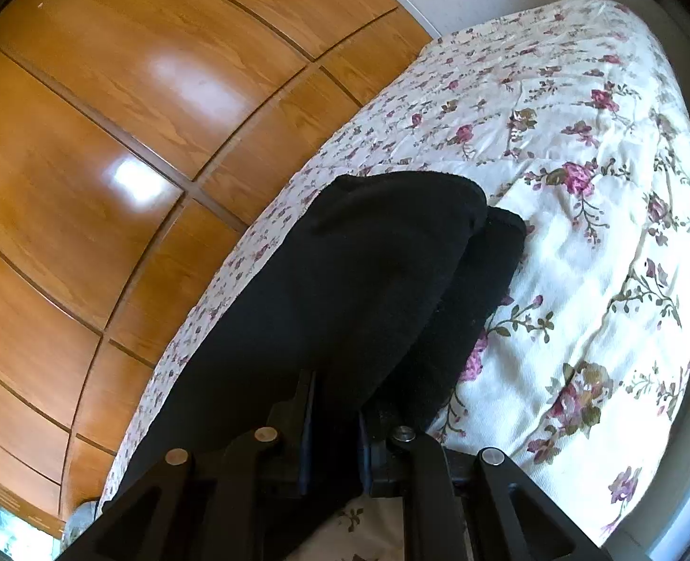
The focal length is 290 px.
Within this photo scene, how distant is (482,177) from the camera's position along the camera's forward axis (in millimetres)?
150

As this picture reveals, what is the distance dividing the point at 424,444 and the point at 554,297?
7.0cm

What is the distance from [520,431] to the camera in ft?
0.236

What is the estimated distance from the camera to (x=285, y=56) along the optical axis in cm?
48.9

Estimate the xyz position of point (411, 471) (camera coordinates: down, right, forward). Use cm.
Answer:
(4.8, 1.7, 6.1)

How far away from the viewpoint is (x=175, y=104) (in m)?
0.428

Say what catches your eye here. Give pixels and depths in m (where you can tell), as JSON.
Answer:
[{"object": "pants", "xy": [358, 274]}, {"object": "bed", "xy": [571, 208], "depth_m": 0.096}]

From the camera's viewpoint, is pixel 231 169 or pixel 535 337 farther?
pixel 231 169

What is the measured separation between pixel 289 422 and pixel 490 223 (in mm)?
110

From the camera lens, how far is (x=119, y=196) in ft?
1.416

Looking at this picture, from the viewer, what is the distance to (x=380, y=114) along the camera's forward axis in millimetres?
421

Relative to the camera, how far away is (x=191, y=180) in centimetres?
49.6

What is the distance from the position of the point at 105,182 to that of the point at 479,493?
67.0cm

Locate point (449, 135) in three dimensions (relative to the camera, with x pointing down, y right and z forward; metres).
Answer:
(-0.125, 0.090, 0.216)

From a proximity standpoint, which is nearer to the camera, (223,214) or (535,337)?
(535,337)

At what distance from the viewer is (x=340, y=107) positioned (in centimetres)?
58.1

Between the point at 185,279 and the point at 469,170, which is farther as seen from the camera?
the point at 185,279

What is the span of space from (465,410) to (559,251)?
72mm
